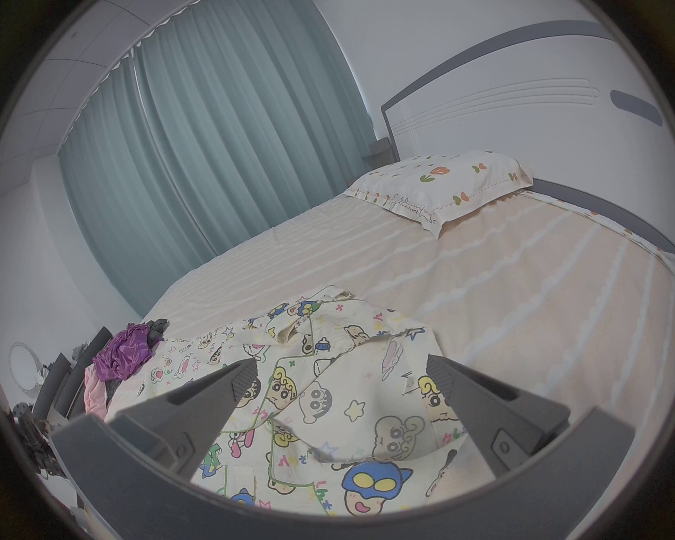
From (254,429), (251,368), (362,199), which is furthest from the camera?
(362,199)

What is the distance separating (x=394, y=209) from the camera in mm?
487

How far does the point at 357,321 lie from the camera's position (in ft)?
0.63

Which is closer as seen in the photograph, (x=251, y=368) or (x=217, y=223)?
(x=251, y=368)

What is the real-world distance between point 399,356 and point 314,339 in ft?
0.36

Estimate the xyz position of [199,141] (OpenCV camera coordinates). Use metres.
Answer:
(-1.058, -0.994, 1.008)

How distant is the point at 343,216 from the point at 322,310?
1.748ft

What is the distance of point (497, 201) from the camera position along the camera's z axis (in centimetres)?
35.2

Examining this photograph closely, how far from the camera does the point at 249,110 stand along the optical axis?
3.261ft

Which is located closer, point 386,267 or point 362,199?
point 386,267

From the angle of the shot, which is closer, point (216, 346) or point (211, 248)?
point (216, 346)

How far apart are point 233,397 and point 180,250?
1905 millimetres

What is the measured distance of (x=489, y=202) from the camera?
362mm

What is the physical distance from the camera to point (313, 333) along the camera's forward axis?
0.23 meters

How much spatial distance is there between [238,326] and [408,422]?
33.2 centimetres

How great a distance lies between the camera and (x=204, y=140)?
39.87 inches

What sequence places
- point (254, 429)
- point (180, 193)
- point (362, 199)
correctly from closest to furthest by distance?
point (254, 429) → point (362, 199) → point (180, 193)

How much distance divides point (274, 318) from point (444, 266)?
0.28 m

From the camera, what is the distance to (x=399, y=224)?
0.45 meters

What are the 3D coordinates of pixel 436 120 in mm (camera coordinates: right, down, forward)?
(433, -650, 586)

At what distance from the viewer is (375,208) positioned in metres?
0.61

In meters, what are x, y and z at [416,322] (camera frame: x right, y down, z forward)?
(0.081, 0.053, 0.172)

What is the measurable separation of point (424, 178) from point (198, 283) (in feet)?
3.52
